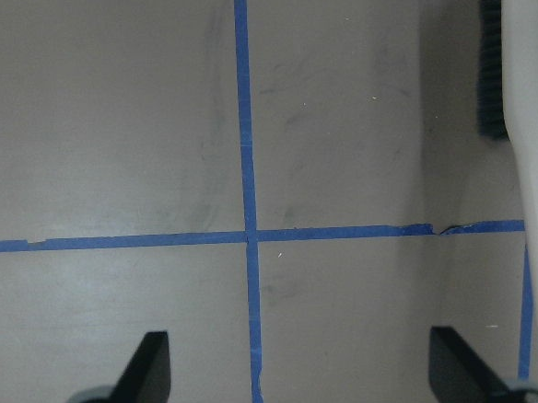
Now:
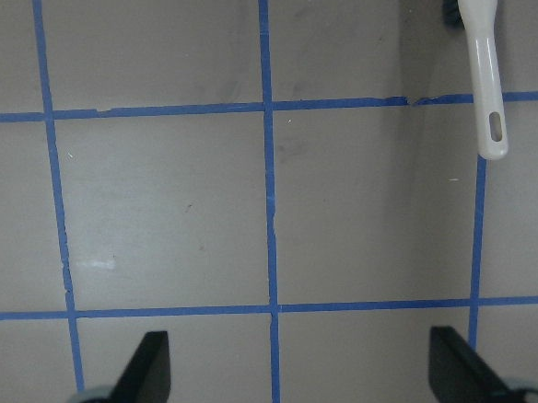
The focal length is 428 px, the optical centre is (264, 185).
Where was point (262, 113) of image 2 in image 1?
[244, 245]
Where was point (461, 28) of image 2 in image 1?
[504, 141]
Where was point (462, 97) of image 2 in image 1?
[503, 224]
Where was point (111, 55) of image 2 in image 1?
[45, 172]
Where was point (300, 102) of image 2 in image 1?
[294, 231]
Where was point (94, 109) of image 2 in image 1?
[24, 241]
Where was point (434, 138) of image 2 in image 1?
[467, 275]
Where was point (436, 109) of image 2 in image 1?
[469, 240]
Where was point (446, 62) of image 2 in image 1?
[482, 180]
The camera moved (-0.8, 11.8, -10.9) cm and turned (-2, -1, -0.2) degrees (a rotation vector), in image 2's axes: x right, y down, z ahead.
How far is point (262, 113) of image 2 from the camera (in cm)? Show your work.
Match in image 1: (244, 245)
Lens distortion: small
With the camera's turn undone = (244, 245) rotated by (2, 1, 0.2) degrees = (251, 230)
Parallax in y = 230 - 113 = 117 px
Pixels from centre = 230 - 185 = 45 px
Depth = (focal length * move down - pixels from centre * move ahead) / parallax = (428 * 11.8 - 45 * (-10.9)) / 117 = (5050.4 - (-490.5)) / 117 = 5540.9 / 117 = 47.4 cm
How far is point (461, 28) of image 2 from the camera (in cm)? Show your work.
Match in image 1: (504, 141)
Lens distortion: small
With the camera's turn undone = (504, 141) rotated by (2, 1, 0.2) degrees = (515, 126)
Parallax in y = 126 - 28 = 98 px
Pixels from centre = 126 - 185 = -59 px
Depth = (focal length * move down - pixels from centre * move ahead) / parallax = (428 * 11.8 - (-59) * (-10.9)) / 98 = (5050.4 - 643.1) / 98 = 4407.3 / 98 = 45.0 cm
